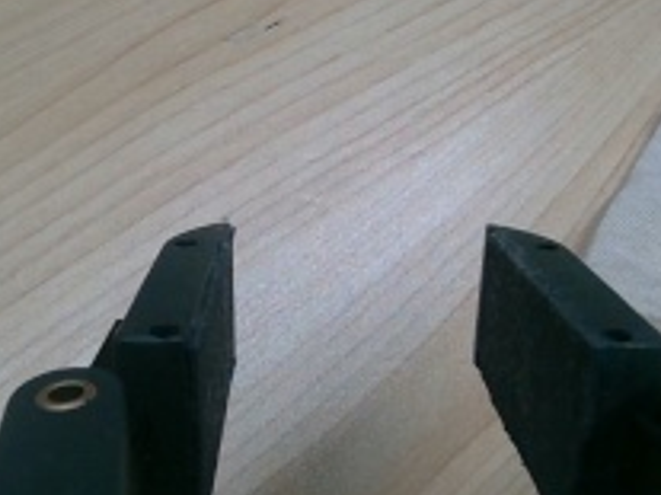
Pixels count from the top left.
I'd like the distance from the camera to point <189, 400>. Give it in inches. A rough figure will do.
about 3 in

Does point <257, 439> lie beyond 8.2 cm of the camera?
yes

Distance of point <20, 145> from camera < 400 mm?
yes

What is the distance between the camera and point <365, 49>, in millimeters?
about 197 mm

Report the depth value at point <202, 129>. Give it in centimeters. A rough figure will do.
about 18 cm

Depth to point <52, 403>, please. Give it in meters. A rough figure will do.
about 0.07 m

